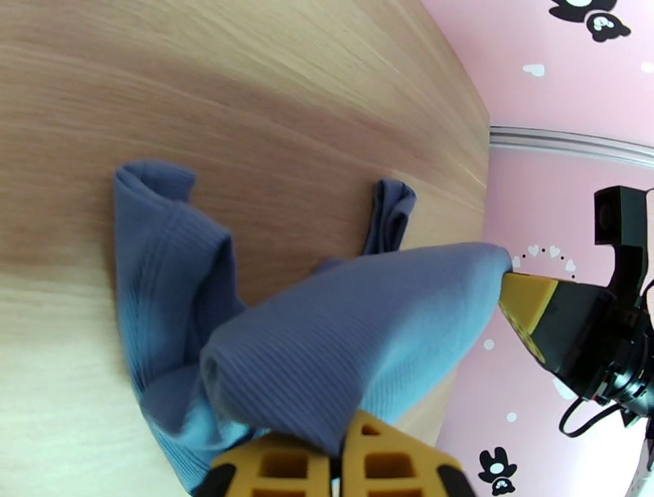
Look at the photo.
Camera-to-surface at (83, 200) range? No need to be exact. Use a full sentence.
Answer:
The surface at (83, 200) lies at roughly 93mm from the camera.
i need the depth for the surface at (107, 482)
No need to be exact. Use a full sentence.
Answer:
The camera sees the surface at (107, 482) at a depth of 101mm.
what is distance between the surface at (135, 76) and the surface at (107, 482)
No need to be exact. Use a full sentence.
Answer:
distance from the surface at (135, 76) to the surface at (107, 482) is roughly 173mm
Say the depth of the surface at (105, 215). No need to be exact. Use a full sentence.
Answer:
The photo places the surface at (105, 215) at a depth of 101mm.
Camera-to-surface at (297, 449) range? No need to be exact. Use a full sentence.
Answer:
The z-distance from the camera to the surface at (297, 449) is 69mm.
